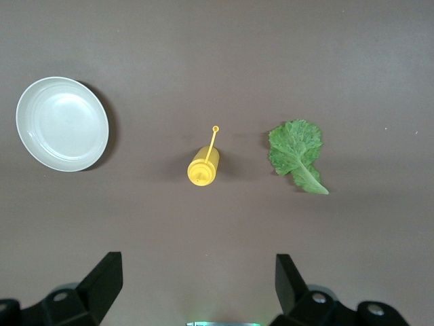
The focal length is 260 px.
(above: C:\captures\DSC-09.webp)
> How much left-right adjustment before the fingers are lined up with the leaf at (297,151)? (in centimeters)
17.8 cm right
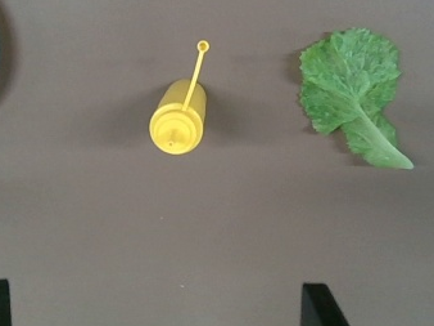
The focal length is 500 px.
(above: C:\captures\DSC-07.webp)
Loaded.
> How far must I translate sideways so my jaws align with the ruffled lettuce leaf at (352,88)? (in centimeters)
18.8 cm right
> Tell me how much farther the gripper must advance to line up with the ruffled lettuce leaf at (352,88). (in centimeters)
around 38.5 cm
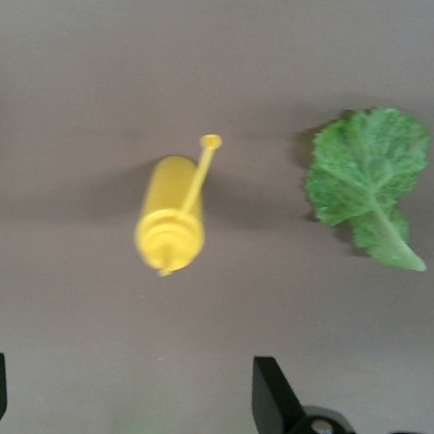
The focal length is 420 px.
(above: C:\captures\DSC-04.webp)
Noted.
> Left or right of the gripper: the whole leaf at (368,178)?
right
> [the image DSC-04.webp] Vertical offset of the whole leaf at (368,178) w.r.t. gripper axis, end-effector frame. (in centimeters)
6.5 cm up
